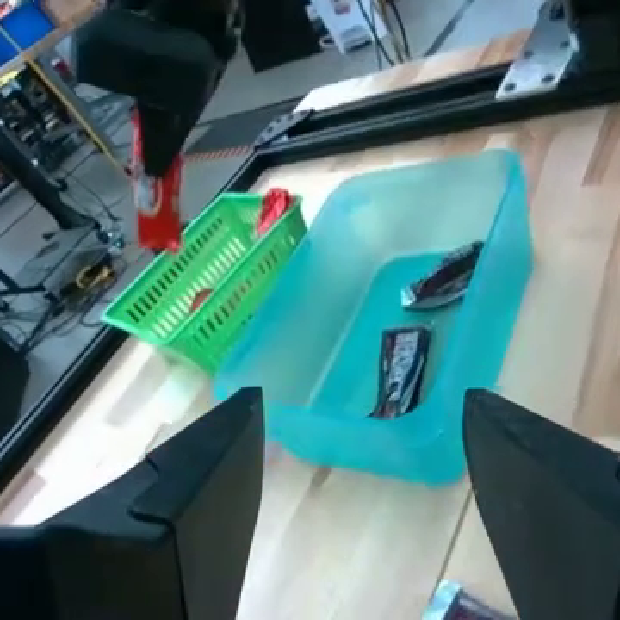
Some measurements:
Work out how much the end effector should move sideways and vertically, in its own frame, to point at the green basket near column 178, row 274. Move 12.6 centimetres to the left and 7.3 centimetres down.
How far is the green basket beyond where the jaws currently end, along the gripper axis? About 35.4 centimetres along the axis.
